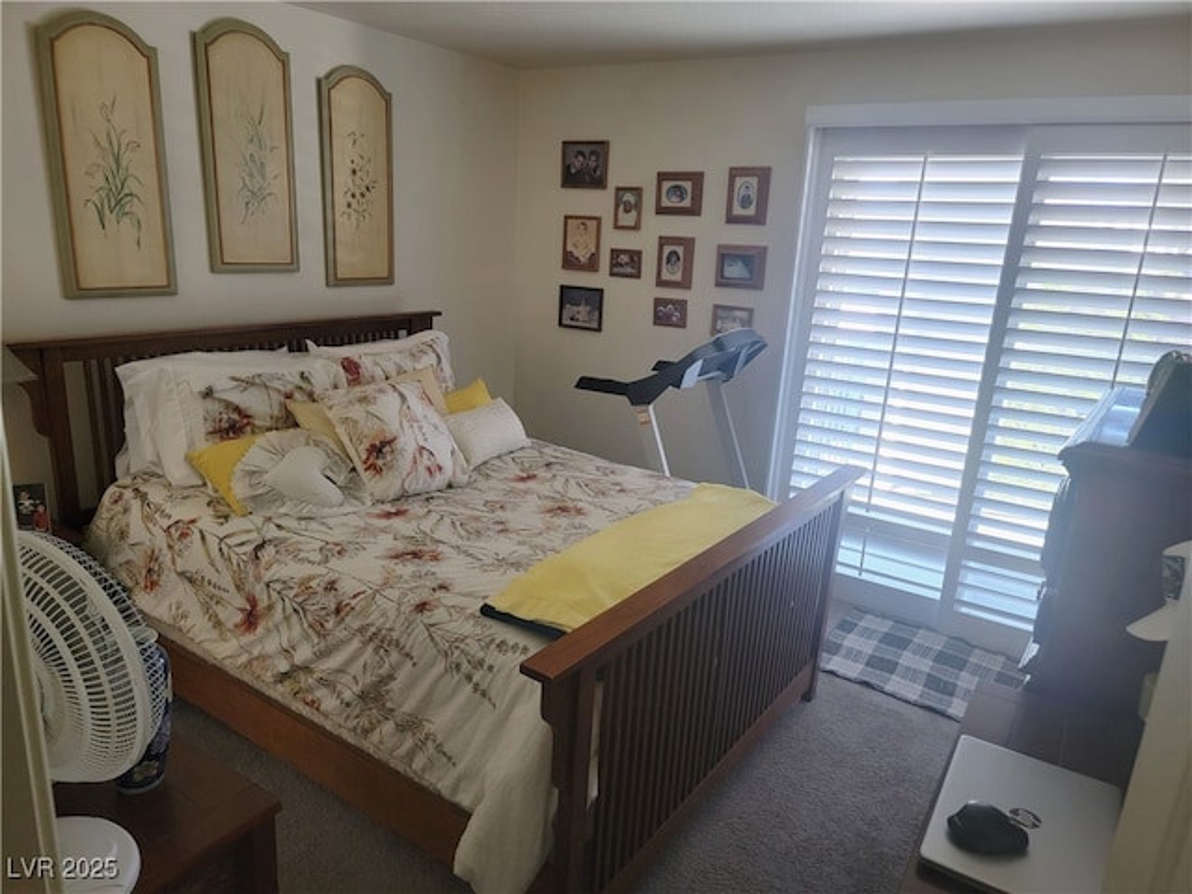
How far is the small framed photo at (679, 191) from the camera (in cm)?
350.7
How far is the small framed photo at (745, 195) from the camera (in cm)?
333.2
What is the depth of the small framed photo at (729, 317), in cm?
348.2
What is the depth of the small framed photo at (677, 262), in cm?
358.6
